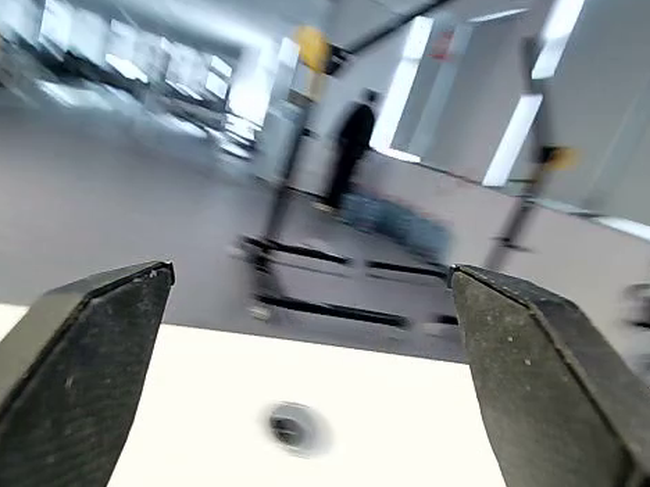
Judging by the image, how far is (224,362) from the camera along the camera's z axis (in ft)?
1.283

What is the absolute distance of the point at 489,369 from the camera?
82mm

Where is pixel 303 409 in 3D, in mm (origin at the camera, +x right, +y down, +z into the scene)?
(-18, 143, 363)

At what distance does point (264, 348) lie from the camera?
0.433 metres

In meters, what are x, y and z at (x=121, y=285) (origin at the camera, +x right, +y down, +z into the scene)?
(-0.037, 0.007, 0.076)

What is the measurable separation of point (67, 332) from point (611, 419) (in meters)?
0.073

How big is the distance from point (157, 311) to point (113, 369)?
0.060ft

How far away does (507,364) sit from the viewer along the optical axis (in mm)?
75

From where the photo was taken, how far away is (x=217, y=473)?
0.276 m

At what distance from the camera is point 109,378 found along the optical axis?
0.234ft

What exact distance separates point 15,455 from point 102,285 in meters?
0.028

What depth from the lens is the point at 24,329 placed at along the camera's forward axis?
0.201 feet

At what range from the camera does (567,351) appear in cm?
6.1

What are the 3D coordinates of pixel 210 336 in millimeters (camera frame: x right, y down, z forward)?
(-115, 94, 424)

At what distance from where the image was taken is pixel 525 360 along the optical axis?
0.228 ft

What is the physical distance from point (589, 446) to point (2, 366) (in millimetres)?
76

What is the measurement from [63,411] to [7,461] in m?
0.011
